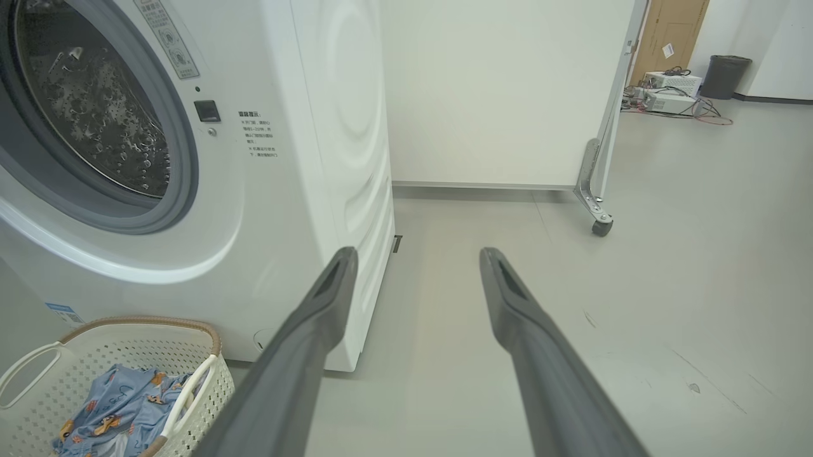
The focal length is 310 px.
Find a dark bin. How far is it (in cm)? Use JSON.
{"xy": [726, 65], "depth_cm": 204.3}
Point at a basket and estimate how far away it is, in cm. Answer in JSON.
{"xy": [170, 344], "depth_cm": 51.0}
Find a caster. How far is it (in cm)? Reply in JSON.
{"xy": [599, 227], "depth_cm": 86.1}
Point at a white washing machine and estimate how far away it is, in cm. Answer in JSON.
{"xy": [195, 153], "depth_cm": 34.4}
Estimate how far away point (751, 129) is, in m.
1.65
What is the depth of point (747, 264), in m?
0.75
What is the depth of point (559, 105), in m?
0.85
